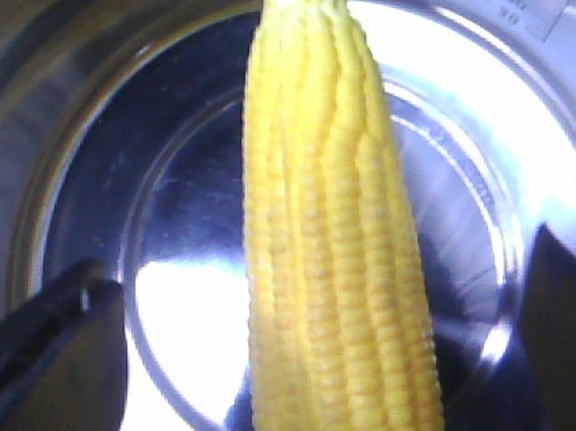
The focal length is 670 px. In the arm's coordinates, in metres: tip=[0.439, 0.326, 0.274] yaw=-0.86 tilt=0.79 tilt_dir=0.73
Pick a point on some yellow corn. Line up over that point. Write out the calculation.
Yellow corn: at (343, 358)
Where the gripper would land: (327, 327)
Gap right in the image ≈ 0.003 m
Gap up in the image ≈ -0.005 m
Image right, in the arm's axes = (cos(yaw), sin(yaw)) = (cos(-0.86), sin(-0.86)) = (0.652, -0.758)
Image up, in the arm's axes = (-sin(yaw), cos(yaw)) = (0.758, 0.652)
Move = gap right × image right + gap up × image up = 0.003 × (0.652, -0.758) + (-0.005) × (0.758, 0.652) = (-0.002, -0.006) m
New position = tip + move = (0.439, 0.326) + (-0.002, -0.006) = (0.437, 0.320) m
Distance to move = √((-0.002)² + (-0.006)²) = 0.006 m
Lined up before moving (within 0.02 m)? 0.006 < 0.02, so yes
